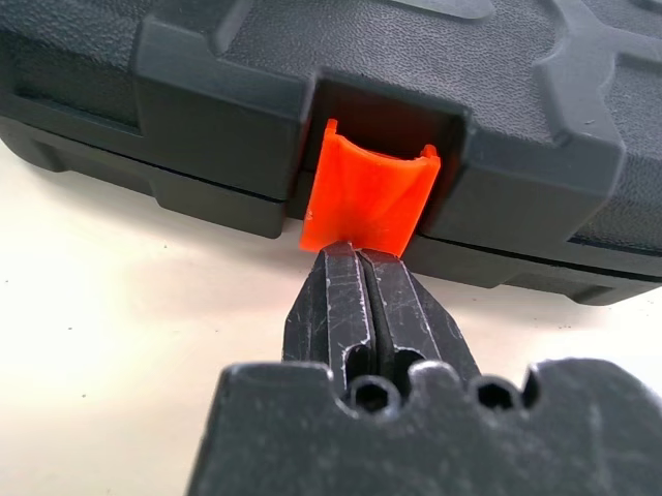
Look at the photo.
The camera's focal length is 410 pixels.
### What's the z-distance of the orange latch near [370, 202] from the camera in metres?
0.089 metres

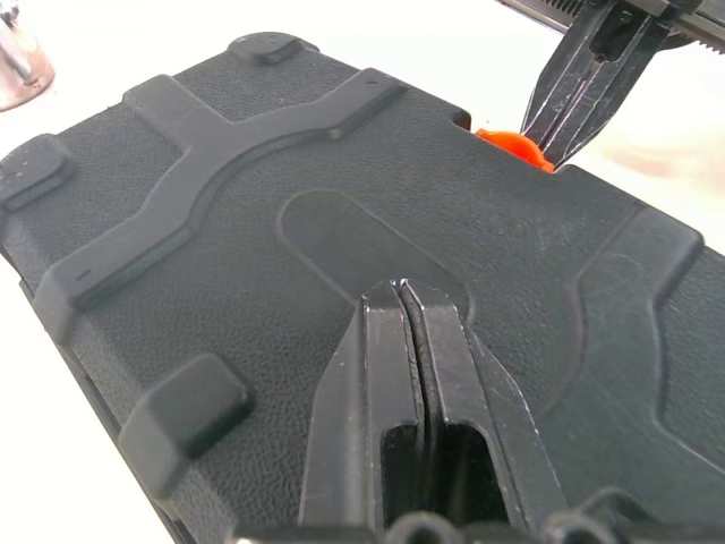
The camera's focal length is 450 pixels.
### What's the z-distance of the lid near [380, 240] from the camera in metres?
0.124 metres

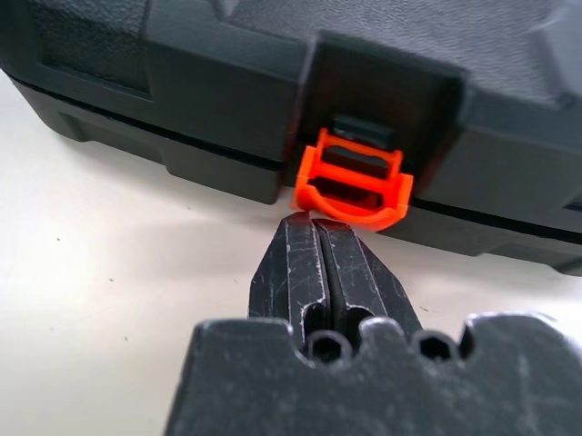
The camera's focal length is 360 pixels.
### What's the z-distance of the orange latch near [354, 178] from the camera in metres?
0.089 metres

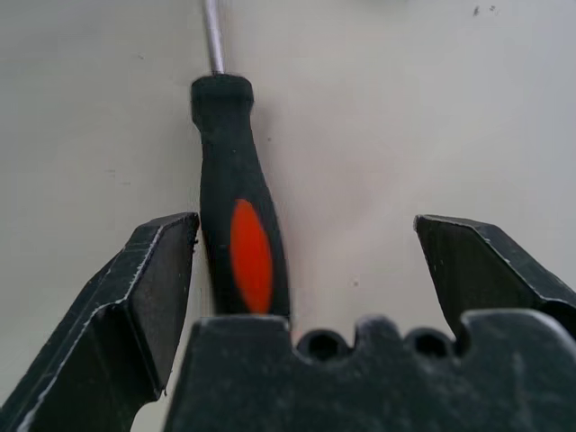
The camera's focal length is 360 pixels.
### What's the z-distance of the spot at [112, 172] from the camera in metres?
0.118 metres

